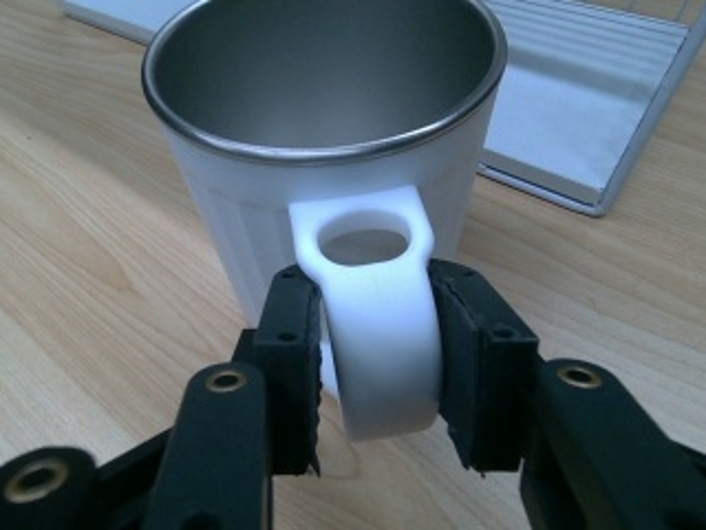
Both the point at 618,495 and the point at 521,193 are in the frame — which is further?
the point at 521,193

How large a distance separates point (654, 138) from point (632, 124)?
0.090ft

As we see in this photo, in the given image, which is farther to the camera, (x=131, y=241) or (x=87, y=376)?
(x=131, y=241)

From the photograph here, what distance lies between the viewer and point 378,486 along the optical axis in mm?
150

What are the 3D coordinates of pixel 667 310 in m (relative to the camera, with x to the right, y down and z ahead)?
(0.118, 0.017, 0.185)

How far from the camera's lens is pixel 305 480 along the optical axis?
0.497ft

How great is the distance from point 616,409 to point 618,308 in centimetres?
14.1

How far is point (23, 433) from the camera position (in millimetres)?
162

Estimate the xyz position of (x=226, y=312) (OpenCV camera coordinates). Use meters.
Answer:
(-0.051, 0.019, 0.189)

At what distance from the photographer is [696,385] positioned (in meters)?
0.17

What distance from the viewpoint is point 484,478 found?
0.15m

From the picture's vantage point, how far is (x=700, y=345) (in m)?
0.18

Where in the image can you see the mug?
[329,142]

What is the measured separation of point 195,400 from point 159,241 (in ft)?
0.55

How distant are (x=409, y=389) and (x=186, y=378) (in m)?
0.12

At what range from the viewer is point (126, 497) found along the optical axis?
0.06m

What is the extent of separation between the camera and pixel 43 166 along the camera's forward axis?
0.25 metres

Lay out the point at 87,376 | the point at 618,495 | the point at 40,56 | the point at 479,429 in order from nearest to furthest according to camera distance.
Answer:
the point at 618,495 → the point at 479,429 → the point at 87,376 → the point at 40,56
